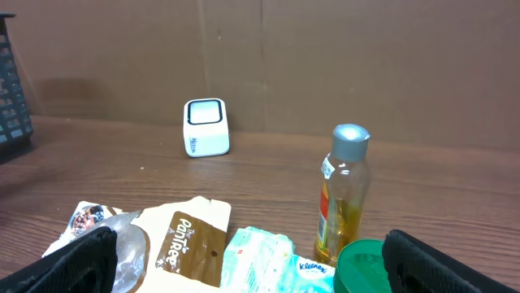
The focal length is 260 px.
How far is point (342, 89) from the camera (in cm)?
56.4
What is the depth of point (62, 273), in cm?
6.9
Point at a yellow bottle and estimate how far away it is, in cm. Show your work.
Pixel: (345, 170)
Edge pixels: (321, 193), (364, 197)
Size in the image = sqrt((364 - 321)^2 + (197 - 193)^2) = 43 px
Real size ≈ 4.0 cm
Distance = focal length * real size / size in the image = 260 * 4.0 / 43 = 24.2 cm
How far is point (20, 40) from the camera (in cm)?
74.8
